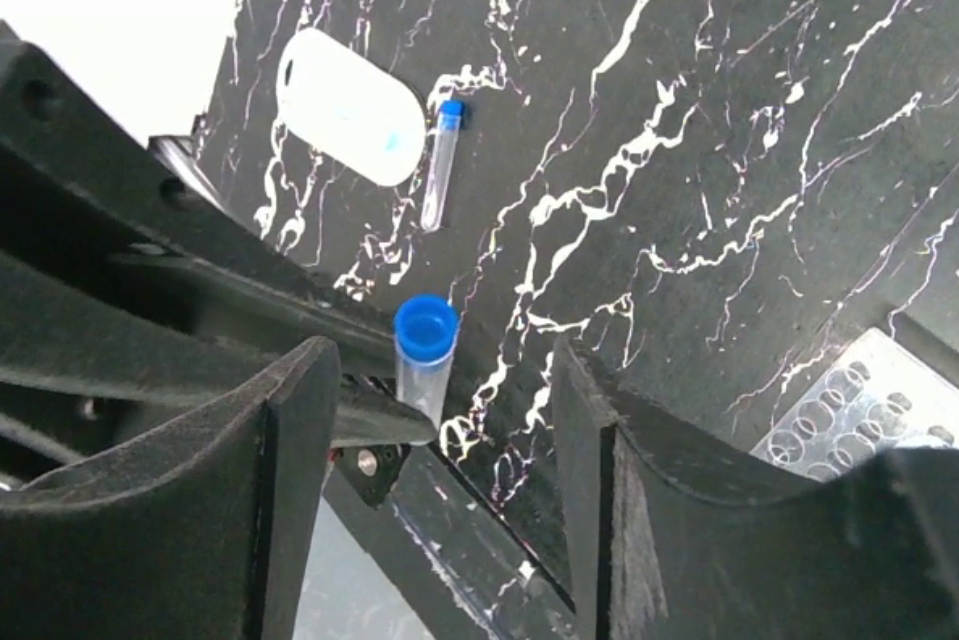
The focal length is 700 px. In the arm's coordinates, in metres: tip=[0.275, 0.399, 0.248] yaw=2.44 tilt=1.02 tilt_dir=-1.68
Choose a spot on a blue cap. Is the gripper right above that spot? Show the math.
Blue cap: pixel (427, 317)
Where the gripper would land: (440, 351)
Offset right in the picture ≈ 0.001 m
Offset up in the picture ≈ 0.008 m
Picture right, in the arm's axes = (cos(yaw), sin(yaw)) = (cos(2.44), sin(2.44)) = (-0.764, 0.645)
Picture up, in the arm's axes = (-sin(yaw), cos(yaw)) = (-0.645, -0.764)
Move = offset right × picture right + offset up × picture up = 0.001 × (-0.764, 0.645) + 0.008 × (-0.645, -0.764) = (-0.006, -0.005) m
Goal = tip + move = (0.275, 0.399) + (-0.006, -0.005) = (0.269, 0.394) m
Length of the move = √((-0.006)² + (-0.005)²) = 0.008 m
Lined up (within 0.02 m)? 0.008 < 0.02, so yes
